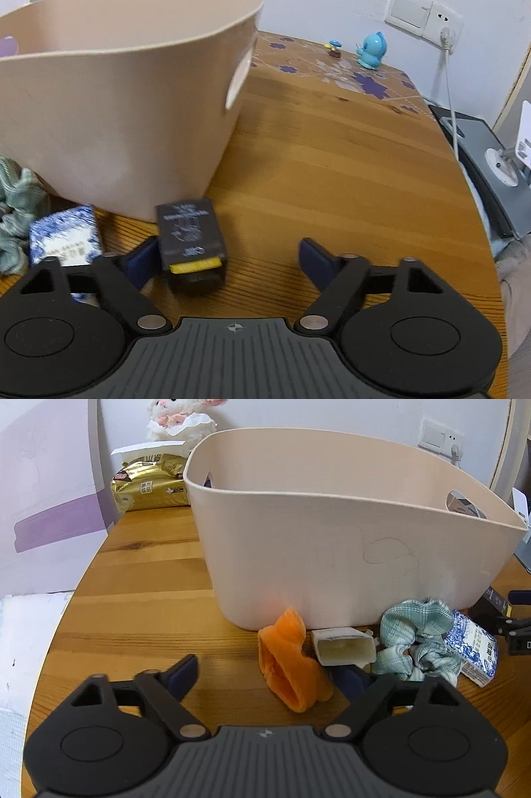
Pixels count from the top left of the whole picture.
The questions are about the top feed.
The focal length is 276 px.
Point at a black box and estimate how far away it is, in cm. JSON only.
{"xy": [192, 236], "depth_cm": 13.0}
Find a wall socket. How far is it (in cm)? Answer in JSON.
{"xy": [442, 24], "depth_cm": 35.8}
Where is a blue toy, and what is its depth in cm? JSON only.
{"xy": [370, 51], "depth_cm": 39.0}
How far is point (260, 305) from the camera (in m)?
0.14
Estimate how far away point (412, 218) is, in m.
0.19
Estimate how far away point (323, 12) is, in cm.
42.7
